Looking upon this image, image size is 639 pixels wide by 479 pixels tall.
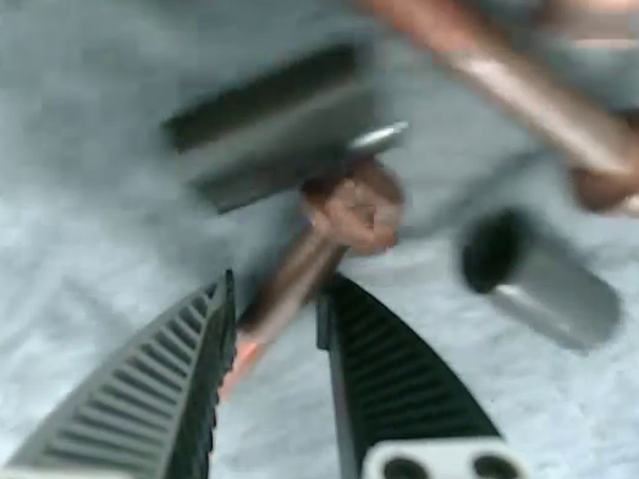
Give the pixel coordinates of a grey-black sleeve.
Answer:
(533,280)

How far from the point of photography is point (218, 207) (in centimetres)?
10.9

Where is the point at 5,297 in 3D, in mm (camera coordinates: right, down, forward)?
(-73, 14, 126)

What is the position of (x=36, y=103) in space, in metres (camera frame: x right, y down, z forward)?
(-0.052, -0.025, 0.098)

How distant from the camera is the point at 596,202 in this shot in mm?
116

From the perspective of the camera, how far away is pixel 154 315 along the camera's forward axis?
0.435 ft

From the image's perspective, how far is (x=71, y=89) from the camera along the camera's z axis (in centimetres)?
9.7

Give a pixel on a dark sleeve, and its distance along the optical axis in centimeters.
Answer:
(270, 135), 9.9 centimeters

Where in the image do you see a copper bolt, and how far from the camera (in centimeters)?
(332, 225), 11.3 centimeters

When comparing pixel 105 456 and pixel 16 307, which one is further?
pixel 16 307

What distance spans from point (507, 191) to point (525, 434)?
95mm

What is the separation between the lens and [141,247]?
0.12 m

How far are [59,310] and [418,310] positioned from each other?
0.289 feet

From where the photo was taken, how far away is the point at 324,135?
0.330 feet

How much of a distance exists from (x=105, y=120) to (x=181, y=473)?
0.208ft

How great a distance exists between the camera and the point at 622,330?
0.15 meters

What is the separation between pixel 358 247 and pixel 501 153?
35 mm

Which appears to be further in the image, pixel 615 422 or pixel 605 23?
pixel 615 422

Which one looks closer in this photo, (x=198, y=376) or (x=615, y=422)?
(x=198, y=376)

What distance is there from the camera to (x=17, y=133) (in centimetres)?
10.2
